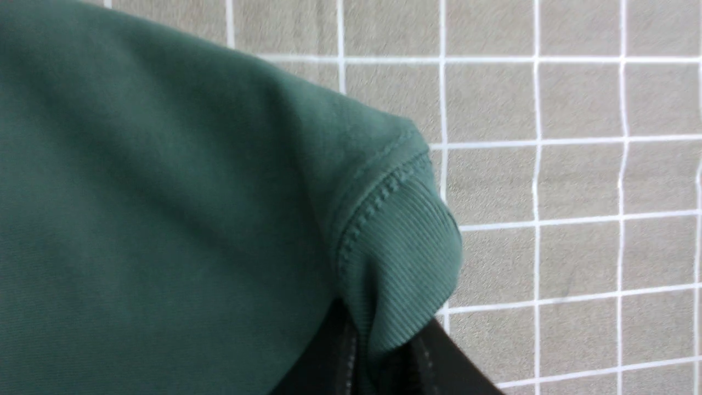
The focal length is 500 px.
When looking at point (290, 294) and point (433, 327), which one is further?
point (290, 294)

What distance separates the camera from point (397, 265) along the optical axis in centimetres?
9.3

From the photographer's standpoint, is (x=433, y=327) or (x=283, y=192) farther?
(x=283, y=192)

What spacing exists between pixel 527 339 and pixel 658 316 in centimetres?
7.3

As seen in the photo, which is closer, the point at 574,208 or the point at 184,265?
the point at 184,265

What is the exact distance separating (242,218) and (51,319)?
0.198 ft

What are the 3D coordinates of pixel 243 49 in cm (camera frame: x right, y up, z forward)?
(-5.0, 6.7, 21.1)

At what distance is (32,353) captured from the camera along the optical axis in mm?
143

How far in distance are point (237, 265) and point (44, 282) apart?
53 mm

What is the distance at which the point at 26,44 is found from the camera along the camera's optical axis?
0.145 m

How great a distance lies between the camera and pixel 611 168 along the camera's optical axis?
25.3 cm

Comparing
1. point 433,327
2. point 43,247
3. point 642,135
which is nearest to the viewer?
point 433,327

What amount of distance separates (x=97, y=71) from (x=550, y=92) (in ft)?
0.642

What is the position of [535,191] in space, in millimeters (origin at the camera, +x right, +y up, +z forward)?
(85, 8, 245)

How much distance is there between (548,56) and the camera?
241 mm

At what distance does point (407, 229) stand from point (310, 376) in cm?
3.3

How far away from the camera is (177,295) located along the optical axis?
5.91 inches

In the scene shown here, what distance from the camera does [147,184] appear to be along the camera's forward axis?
5.80 inches

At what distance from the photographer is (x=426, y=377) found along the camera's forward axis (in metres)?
0.080

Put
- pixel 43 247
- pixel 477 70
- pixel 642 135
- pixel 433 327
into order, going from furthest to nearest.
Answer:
pixel 642 135, pixel 477 70, pixel 43 247, pixel 433 327

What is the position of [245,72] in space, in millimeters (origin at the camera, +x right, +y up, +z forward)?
(-34, 40, 148)

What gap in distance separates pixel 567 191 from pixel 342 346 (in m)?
0.193

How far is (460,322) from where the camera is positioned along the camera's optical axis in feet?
0.791
